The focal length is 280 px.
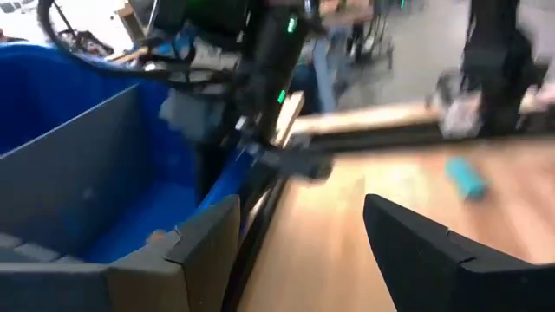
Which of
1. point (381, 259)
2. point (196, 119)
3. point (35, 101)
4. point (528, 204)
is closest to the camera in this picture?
point (381, 259)

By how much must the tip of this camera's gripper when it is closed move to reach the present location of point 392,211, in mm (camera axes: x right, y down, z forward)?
(25, -3, -21)

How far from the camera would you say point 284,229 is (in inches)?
16.85

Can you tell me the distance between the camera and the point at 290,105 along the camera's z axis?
78.1 centimetres

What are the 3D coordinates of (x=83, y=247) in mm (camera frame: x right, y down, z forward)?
(-279, 127, 396)

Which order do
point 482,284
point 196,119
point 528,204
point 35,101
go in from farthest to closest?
point 35,101, point 528,204, point 196,119, point 482,284

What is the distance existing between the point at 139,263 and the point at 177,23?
198 mm

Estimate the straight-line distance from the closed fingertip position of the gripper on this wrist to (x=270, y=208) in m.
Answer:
0.37

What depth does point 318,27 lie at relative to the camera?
0.26m

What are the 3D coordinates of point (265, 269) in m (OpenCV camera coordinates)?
(-0.018, 0.150, 0.377)

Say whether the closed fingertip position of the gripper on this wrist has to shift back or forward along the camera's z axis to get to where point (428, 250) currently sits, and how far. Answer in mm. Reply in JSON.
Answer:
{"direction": "back", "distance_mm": 42}

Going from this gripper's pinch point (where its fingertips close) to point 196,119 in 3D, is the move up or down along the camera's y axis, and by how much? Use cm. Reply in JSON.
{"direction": "up", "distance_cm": 5.5}

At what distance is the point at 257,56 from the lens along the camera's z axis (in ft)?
0.78

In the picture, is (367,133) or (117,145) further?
(367,133)

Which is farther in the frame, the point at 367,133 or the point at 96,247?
the point at 367,133

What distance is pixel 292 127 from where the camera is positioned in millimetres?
685

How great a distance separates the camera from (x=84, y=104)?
1.491ft

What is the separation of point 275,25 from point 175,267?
0.720 ft

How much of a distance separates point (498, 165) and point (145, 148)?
541 millimetres

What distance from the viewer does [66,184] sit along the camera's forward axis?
349mm

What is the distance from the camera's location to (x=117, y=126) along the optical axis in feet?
1.30

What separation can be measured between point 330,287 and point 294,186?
0.20m

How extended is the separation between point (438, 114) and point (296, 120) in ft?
1.05

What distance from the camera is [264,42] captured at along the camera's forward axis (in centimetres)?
23.4

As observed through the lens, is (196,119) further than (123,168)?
No

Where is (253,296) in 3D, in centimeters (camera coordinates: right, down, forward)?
(-3.2, 17.3, 34.9)

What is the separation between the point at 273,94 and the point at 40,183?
0.29 metres
